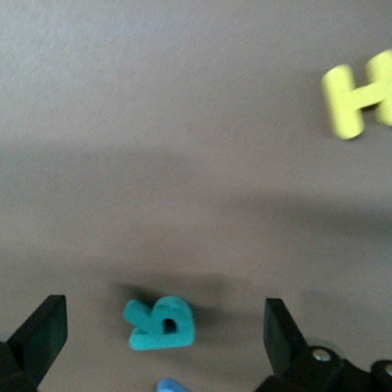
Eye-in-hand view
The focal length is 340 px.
Right now, the teal letter @ 160,323 is 1 cm from the gripper tips.
